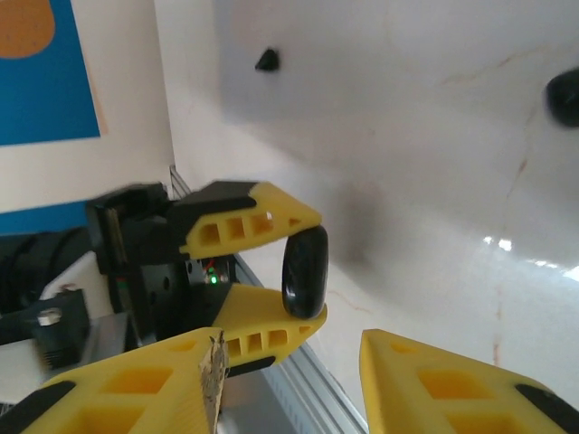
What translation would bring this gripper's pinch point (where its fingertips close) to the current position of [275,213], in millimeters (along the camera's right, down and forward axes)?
(-7, -35, 69)

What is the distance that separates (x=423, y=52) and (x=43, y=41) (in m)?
0.703

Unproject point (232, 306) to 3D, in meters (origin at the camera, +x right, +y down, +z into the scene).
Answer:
(-0.029, 0.050, 0.194)

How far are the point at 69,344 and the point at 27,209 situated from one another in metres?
0.725

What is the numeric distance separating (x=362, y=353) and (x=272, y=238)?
83 mm

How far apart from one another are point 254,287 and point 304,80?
0.134 metres

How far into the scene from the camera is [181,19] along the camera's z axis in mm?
466

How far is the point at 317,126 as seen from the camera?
0.222 metres

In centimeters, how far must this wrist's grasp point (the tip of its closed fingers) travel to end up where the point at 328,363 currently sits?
19.8

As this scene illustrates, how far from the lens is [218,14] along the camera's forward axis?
0.341 m

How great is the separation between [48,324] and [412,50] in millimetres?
164

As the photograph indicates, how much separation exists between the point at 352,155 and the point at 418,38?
68 millimetres

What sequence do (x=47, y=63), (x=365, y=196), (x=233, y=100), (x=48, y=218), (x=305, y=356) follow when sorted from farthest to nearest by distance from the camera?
1. (x=48, y=218)
2. (x=47, y=63)
3. (x=233, y=100)
4. (x=305, y=356)
5. (x=365, y=196)

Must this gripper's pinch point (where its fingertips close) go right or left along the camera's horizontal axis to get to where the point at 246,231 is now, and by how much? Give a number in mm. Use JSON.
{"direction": "left", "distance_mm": 20}

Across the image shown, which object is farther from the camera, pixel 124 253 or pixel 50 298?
pixel 124 253

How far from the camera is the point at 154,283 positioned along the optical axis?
16.9cm

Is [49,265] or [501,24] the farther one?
[49,265]

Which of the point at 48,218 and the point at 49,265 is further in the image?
the point at 48,218

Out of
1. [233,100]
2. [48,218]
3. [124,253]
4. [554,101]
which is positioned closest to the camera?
[554,101]

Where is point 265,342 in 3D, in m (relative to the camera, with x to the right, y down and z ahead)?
(-0.010, 0.063, 0.176)

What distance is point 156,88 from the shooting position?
0.712 meters

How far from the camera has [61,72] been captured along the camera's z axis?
0.631m

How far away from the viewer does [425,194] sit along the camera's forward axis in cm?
15.5

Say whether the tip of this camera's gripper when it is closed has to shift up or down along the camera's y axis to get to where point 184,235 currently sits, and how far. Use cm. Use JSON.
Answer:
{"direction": "up", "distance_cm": 2.5}

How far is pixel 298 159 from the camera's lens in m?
0.252

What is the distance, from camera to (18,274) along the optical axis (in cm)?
17.2

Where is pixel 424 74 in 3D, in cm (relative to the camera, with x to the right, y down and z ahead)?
(5.6, -5.8, 14.4)
